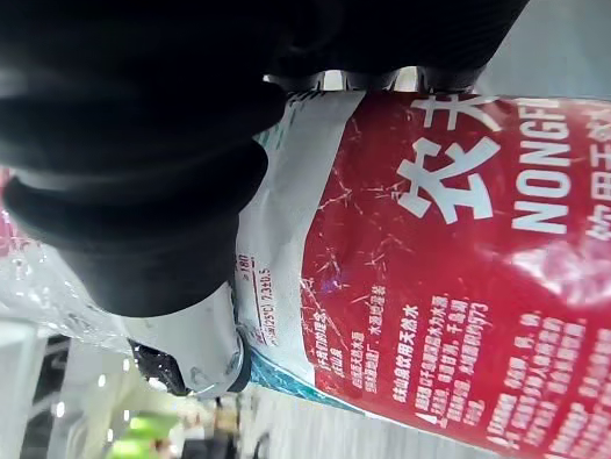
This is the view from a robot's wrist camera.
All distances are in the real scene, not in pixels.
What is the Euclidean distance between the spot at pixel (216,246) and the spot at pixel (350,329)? The straight-line distance between the spot at pixel (216,246) and the spot at pixel (350,329) is 3 cm.
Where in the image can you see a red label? (498,271)
